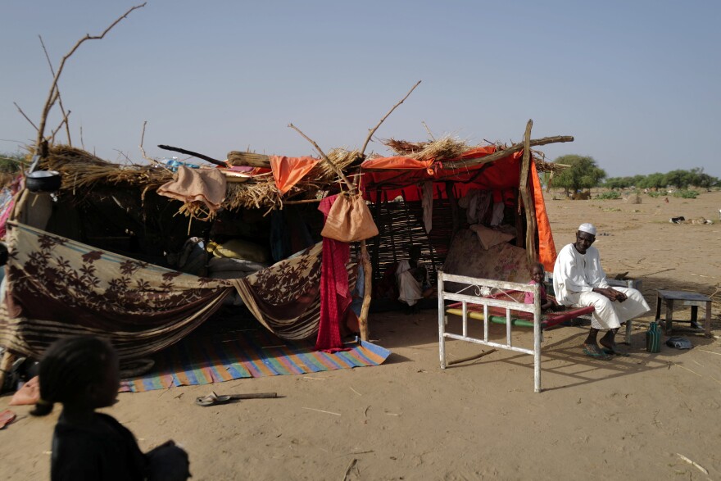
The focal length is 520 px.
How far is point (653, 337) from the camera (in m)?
5.934
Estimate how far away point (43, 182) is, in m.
5.102
